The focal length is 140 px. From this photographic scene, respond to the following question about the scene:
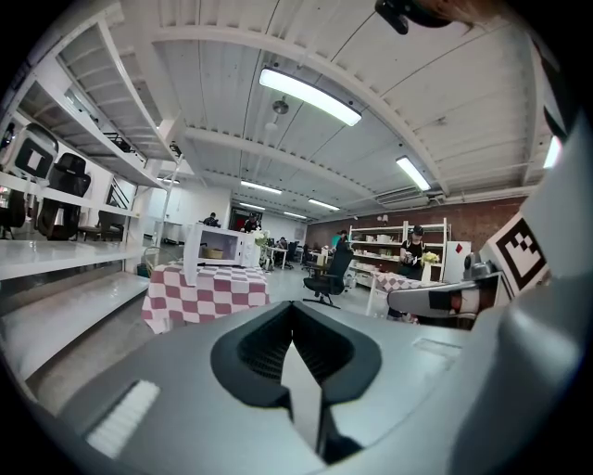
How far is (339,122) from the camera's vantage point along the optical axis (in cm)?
176.3

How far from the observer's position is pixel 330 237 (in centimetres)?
530.5

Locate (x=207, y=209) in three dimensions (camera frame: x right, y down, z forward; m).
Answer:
(-2.964, -0.891, 4.339)

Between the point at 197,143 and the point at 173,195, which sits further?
the point at 173,195

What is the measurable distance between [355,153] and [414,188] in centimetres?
195.6

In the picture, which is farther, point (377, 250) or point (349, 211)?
point (349, 211)

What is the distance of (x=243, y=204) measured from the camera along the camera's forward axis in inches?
198.44

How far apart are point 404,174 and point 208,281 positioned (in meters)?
3.89

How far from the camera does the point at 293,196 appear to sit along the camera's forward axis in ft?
16.49

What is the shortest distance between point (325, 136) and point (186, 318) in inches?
114.70

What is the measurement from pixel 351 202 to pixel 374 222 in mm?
1021

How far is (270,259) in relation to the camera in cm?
483.8

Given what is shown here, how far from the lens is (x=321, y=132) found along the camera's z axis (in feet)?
6.71

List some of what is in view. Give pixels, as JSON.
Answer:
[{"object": "microwave", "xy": [222, 248]}]

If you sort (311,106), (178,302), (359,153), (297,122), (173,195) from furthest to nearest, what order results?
(173,195) > (359,153) > (297,122) > (311,106) > (178,302)

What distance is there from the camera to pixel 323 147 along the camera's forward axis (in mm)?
2448

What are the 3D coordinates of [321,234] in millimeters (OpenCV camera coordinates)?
(1126, -32, 5575)

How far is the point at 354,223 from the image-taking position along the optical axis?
4812 millimetres
